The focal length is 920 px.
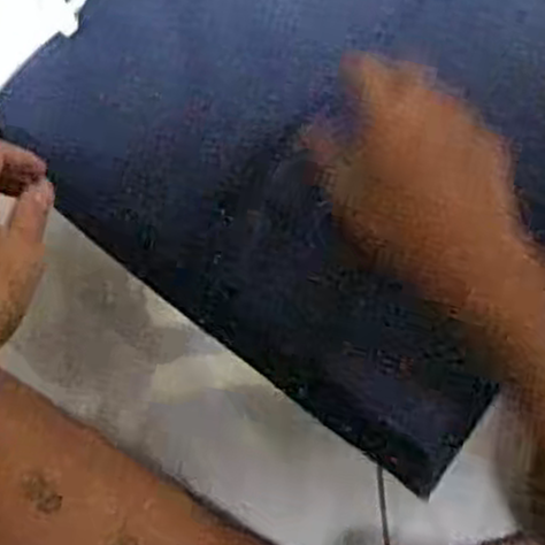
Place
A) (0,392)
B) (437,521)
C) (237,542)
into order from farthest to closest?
1. (437,521)
2. (237,542)
3. (0,392)

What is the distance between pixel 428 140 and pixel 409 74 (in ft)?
0.17

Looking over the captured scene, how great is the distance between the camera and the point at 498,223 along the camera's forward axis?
2.027 feet

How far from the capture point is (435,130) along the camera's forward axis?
25.60 inches

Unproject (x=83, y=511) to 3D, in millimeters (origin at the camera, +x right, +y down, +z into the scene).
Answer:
(-94, 117, 470)

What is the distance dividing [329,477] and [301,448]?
27 mm

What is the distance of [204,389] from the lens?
67.0 cm

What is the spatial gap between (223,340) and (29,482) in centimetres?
24.4

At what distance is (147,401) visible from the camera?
66.1 centimetres

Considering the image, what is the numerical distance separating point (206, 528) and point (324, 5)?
36.8 centimetres

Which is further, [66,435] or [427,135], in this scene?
[427,135]

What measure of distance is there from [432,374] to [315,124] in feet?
0.64

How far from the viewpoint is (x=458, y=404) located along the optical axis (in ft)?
2.06

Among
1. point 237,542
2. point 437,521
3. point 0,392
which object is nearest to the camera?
point 0,392

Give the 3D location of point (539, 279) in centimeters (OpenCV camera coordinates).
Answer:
(17.3, 0.4, 59.8)

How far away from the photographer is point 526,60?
62.6 centimetres

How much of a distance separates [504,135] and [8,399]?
37.9cm

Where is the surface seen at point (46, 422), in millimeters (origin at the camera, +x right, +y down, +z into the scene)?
(-112, 73, 463)

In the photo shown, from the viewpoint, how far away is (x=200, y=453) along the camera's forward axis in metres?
0.66

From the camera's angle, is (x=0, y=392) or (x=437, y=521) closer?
(x=0, y=392)

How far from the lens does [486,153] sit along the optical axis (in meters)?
0.64

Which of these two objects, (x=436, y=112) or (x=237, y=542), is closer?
(x=237, y=542)

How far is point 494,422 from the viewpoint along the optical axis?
0.61 metres
